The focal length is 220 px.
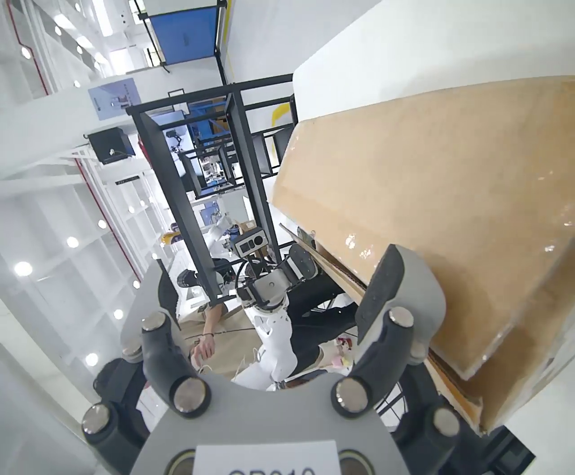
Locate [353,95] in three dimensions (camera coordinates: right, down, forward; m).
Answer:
(0.145, -0.276, 0.405)

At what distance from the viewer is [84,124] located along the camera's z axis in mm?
3287

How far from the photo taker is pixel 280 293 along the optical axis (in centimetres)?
36.7

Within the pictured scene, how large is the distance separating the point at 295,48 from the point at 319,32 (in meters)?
0.36

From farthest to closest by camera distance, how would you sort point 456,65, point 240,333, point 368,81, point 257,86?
point 240,333 → point 257,86 → point 368,81 → point 456,65

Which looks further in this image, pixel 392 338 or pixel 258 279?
pixel 258 279

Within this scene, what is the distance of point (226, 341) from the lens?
101.2 centimetres

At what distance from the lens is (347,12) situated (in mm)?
1022

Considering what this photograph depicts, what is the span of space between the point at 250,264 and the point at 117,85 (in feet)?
14.45

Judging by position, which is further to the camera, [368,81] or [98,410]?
[368,81]

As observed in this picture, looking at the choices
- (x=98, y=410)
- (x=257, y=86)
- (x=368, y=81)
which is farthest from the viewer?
(x=257, y=86)

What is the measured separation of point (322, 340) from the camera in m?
0.98

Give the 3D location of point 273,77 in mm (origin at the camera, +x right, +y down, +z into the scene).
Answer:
(-18, -587, 766)

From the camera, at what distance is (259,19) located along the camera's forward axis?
6.260 ft

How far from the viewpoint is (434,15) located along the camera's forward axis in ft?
0.73

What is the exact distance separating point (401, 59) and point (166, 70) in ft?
14.48

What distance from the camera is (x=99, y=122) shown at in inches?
131.42

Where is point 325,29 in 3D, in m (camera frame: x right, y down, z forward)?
(0.288, -1.251, 1.214)

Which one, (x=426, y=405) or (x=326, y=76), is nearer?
(x=426, y=405)

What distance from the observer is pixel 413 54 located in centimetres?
26.6

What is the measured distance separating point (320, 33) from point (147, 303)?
1.80 m

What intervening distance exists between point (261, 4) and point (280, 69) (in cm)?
60.9

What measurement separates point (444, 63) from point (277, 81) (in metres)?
0.68
